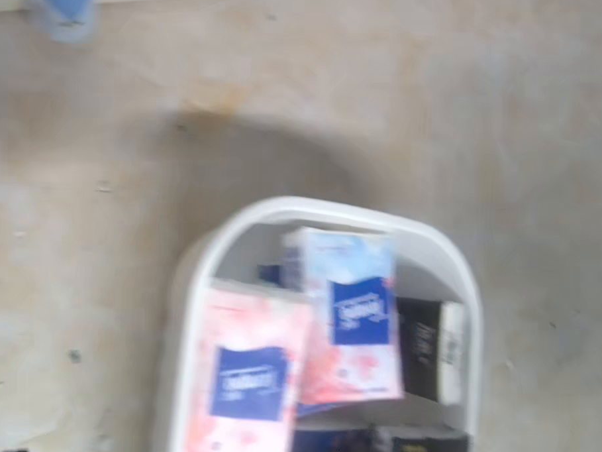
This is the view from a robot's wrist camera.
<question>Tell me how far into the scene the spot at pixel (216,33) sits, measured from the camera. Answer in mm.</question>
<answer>Roughly 250mm from the viewpoint.</answer>
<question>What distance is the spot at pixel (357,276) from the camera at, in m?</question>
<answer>0.219m, roughly.</answer>
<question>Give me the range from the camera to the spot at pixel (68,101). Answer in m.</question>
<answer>0.202m or so.</answer>
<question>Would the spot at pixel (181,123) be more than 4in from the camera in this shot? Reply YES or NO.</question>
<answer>YES</answer>
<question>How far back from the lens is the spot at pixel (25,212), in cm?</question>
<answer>The camera is 18.9cm from the spot at pixel (25,212).</answer>
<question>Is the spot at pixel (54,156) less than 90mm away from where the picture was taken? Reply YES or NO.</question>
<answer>NO</answer>
